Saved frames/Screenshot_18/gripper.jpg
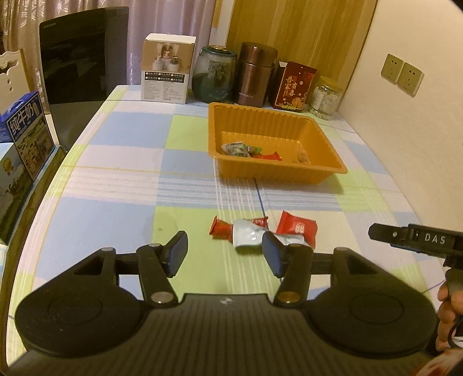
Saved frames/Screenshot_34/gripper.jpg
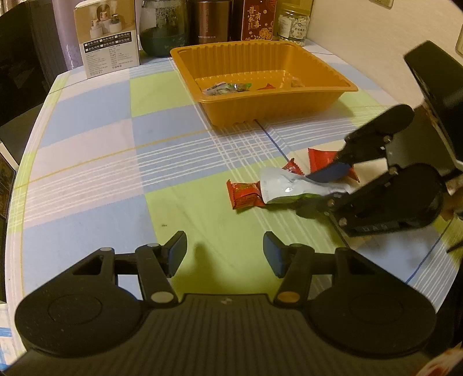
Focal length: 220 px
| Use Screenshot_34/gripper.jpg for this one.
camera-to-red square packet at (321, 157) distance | 25.1 cm |
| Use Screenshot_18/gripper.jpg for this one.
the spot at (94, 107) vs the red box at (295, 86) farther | The spot at (94, 107) |
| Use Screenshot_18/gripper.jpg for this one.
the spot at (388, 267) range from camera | 30.3 cm |
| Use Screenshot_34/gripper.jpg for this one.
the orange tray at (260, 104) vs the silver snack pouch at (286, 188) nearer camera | The silver snack pouch |
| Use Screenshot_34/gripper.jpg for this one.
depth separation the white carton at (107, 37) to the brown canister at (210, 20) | 9.0 cm |
